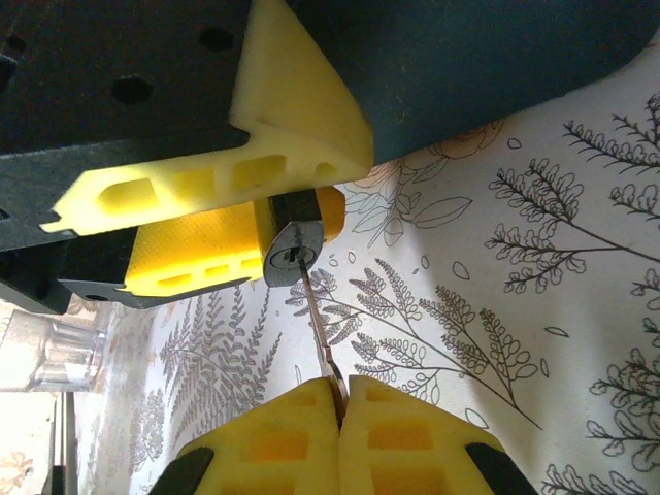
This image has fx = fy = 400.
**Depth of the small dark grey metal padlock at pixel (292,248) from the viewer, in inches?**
3.6

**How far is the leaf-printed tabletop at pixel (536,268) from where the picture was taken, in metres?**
0.093

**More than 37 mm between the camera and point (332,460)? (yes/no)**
Yes.

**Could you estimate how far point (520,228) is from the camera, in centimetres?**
9.9

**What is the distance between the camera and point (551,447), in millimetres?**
79

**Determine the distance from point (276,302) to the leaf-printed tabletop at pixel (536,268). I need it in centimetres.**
11.5

